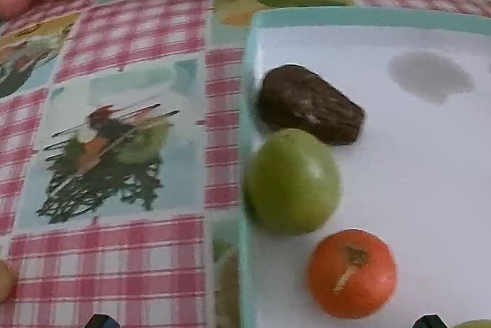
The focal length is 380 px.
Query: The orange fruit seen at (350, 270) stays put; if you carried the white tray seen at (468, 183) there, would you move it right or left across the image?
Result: left
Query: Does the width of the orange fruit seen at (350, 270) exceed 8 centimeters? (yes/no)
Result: no
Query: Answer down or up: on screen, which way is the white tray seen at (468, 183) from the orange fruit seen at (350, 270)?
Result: up
